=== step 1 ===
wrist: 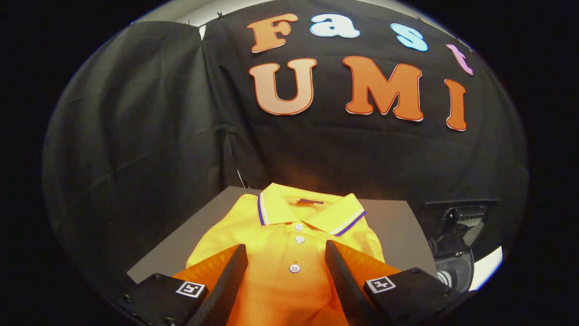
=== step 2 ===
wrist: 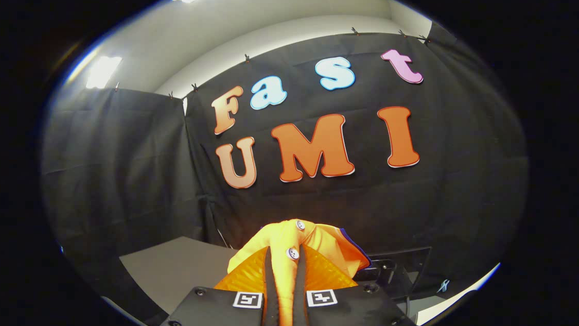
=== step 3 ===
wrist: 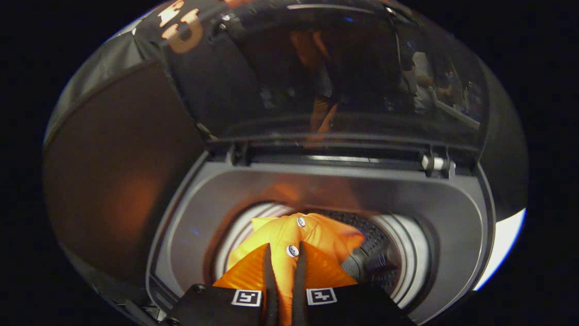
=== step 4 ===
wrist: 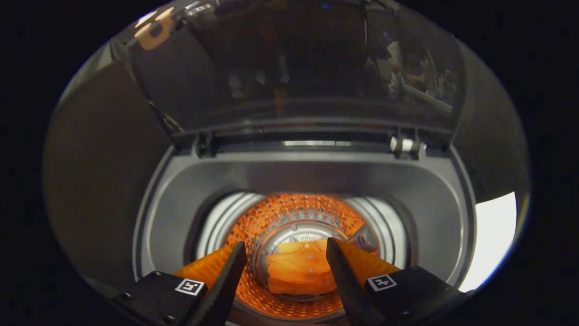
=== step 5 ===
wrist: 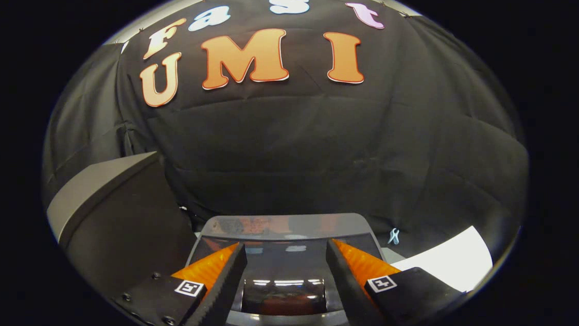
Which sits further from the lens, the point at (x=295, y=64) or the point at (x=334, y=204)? The point at (x=334, y=204).
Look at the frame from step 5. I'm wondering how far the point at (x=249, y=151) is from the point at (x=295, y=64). Roughly 49.4 cm.
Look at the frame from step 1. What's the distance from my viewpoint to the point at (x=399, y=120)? Roughly 59.8 cm.
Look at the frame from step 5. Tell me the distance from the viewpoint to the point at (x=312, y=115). Roughly 68.1 cm.
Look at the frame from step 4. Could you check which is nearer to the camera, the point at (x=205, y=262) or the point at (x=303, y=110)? The point at (x=205, y=262).
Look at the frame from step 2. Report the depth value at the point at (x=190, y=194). Roughly 99.4 cm.
